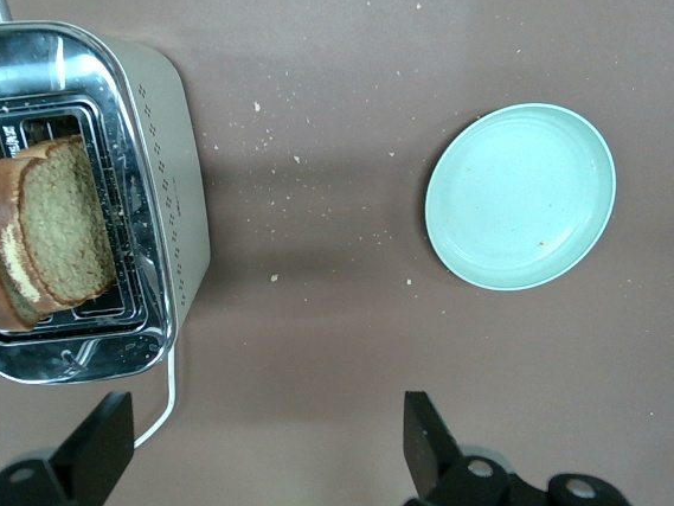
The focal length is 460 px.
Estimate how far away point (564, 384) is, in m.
0.57
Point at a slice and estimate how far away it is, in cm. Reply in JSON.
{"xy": [4, 308], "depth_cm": 27.2}
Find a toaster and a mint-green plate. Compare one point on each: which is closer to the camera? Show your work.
Toaster: pixel (4, 85), depth ~ 27.3 cm
Mint-green plate: pixel (522, 190), depth ~ 48.8 cm
Compare the depths: 27.3 < 48.8
Closer to the camera: toaster
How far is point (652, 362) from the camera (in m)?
0.56
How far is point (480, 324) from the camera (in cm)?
54.0
